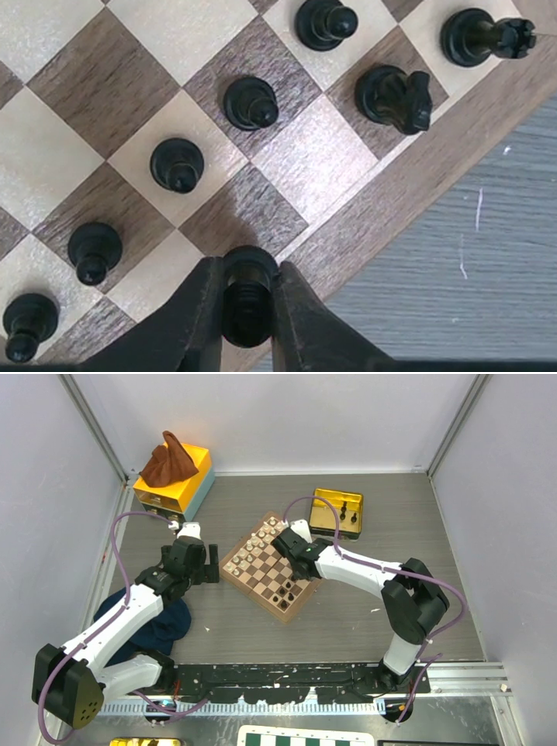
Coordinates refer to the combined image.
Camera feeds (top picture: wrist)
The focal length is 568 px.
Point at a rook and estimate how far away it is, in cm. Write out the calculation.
Position in the image: (482, 35)
Edge pixels: (439, 37), (535, 37)
Span in pixels = 535 - 439 = 96 px
Real span ≈ 2.8 cm
Depth = focal length * real span / span in pixels = 568 * 2.8 / 96 = 16.6 cm
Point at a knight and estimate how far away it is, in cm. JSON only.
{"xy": [399, 97], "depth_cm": 15.8}
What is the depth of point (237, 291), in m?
0.14
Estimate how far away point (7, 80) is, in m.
0.15
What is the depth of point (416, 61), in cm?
17.6
